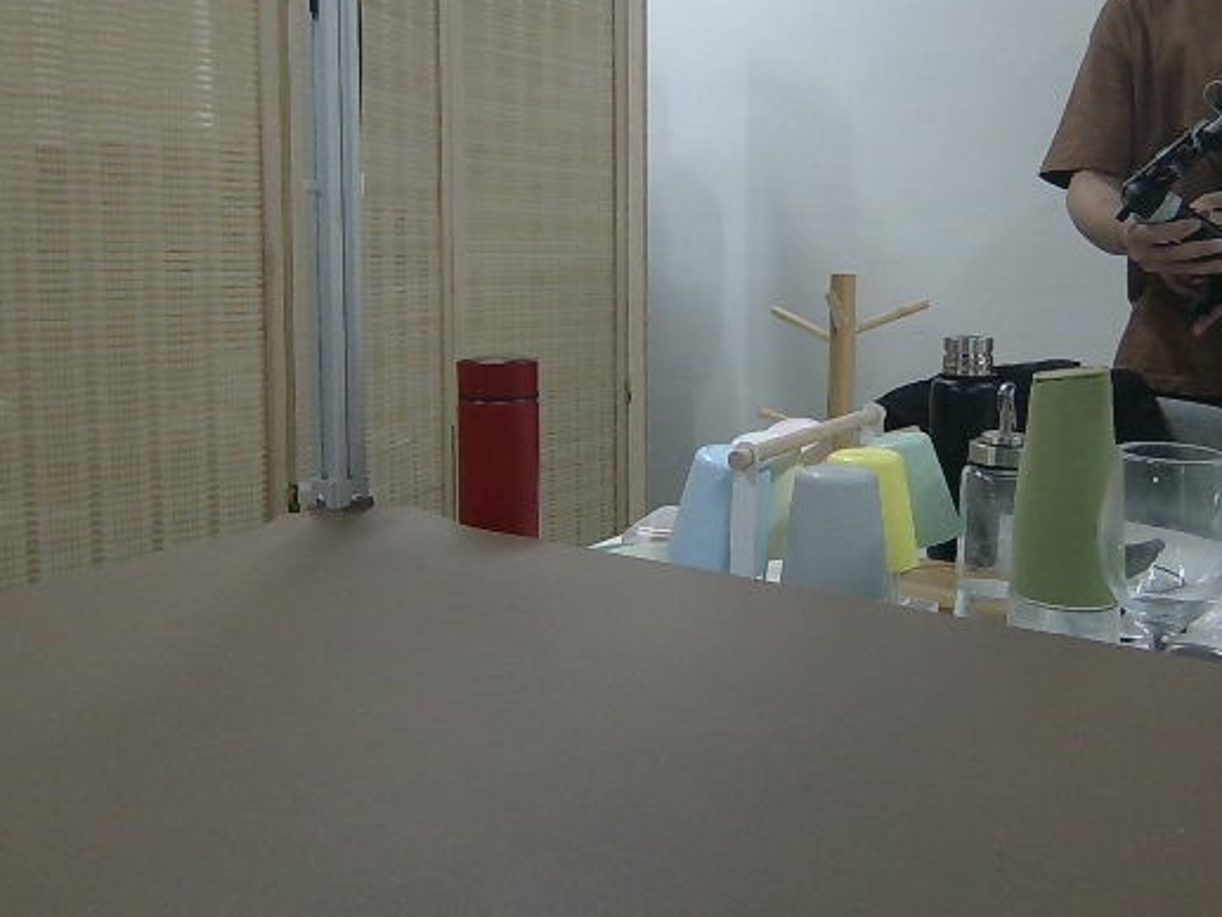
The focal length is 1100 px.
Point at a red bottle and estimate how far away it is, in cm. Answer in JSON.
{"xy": [499, 386], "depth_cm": 82.6}
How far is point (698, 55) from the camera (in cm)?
281.6
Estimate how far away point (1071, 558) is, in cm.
69.3
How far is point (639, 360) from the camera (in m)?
2.115
